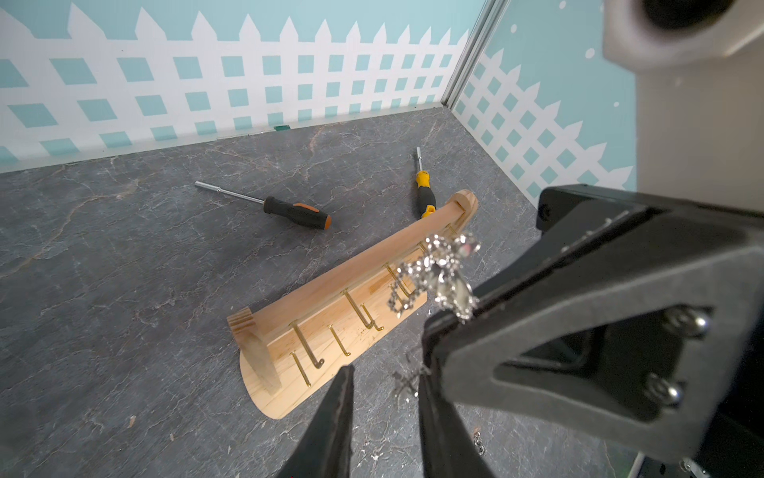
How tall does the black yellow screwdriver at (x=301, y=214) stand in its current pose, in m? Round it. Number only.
0.03
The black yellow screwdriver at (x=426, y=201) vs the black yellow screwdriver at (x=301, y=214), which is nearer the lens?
black yellow screwdriver at (x=301, y=214)
